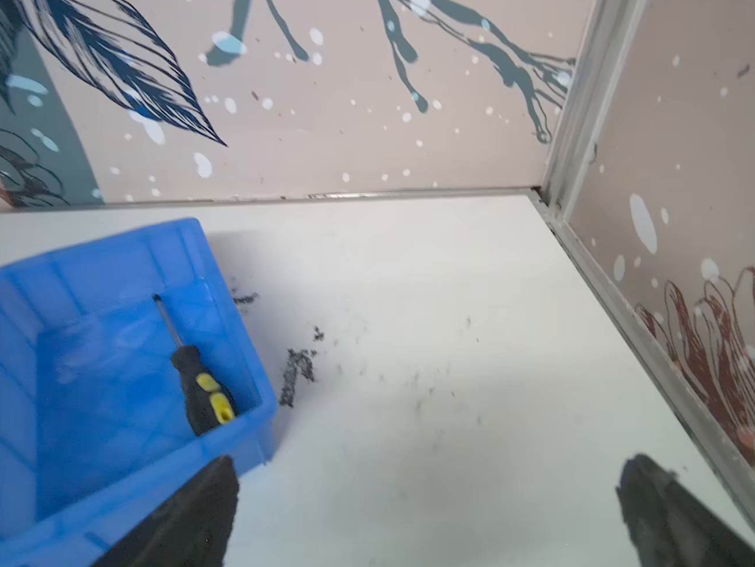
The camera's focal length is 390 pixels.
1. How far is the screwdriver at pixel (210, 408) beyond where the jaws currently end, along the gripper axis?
Approximately 11.9 cm
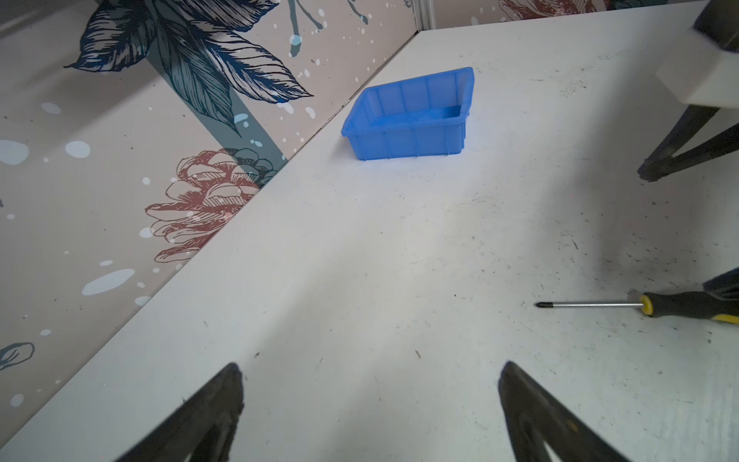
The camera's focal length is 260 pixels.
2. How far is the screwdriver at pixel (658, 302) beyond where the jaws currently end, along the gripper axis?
Approximately 9.1 cm
